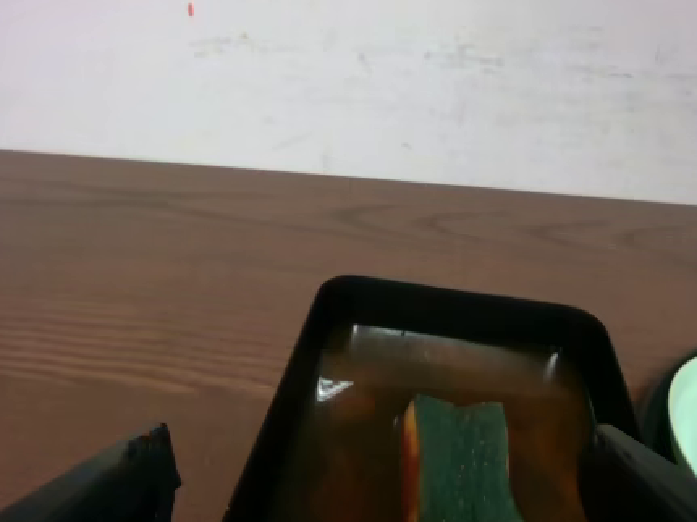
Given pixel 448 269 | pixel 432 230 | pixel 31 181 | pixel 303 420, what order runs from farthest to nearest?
pixel 31 181, pixel 432 230, pixel 448 269, pixel 303 420

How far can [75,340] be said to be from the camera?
1.174 feet

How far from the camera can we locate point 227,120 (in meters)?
0.580

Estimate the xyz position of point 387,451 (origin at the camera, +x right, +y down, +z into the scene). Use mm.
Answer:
(22, 104, 285)

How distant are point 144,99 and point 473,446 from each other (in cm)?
50.5

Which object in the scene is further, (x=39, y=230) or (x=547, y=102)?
(x=547, y=102)

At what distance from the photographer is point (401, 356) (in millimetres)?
350

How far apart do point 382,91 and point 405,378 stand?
32.7 cm

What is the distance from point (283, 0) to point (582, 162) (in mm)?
356

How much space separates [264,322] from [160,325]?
0.071m

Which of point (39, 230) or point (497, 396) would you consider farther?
point (39, 230)

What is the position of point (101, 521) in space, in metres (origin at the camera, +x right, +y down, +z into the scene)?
(-0.034, 0.036, 0.075)

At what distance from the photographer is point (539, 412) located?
0.311 metres

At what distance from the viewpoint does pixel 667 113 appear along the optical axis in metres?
0.532

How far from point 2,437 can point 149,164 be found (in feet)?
1.271

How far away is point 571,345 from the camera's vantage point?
1.133ft

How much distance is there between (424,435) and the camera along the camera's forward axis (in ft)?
0.849

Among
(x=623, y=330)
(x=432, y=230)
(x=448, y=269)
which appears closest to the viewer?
(x=623, y=330)

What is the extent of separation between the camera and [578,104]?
536mm

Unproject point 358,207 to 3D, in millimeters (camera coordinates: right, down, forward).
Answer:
(11, -55, 547)

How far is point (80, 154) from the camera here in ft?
2.051

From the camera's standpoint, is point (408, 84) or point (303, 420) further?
point (408, 84)

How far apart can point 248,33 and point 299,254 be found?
0.236m
